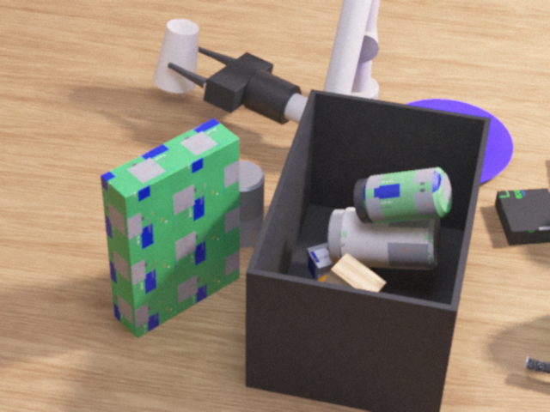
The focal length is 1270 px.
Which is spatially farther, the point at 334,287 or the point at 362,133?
the point at 362,133

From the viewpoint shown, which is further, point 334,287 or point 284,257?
point 284,257

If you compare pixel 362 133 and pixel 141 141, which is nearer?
pixel 362 133

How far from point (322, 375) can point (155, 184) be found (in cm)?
32.9

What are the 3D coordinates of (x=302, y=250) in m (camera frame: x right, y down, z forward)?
(0.040, 0.066, 1.898)

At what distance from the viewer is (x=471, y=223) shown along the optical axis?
1.631m

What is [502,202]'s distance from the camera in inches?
76.49

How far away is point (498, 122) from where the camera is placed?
2111 millimetres

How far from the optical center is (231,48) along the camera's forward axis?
2.274 metres

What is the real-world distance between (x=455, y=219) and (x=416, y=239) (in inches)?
7.89

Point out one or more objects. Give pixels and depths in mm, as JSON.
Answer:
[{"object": "jar", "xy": [384, 241], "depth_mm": 1753}]

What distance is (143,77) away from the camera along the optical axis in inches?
86.89

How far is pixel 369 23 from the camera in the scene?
2037 millimetres

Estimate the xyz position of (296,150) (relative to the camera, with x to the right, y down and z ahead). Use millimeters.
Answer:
(30, -76, 1746)

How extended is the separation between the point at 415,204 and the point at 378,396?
0.256m

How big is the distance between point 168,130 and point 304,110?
14.84 inches

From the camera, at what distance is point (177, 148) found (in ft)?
5.444

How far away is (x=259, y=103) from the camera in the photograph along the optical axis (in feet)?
6.624
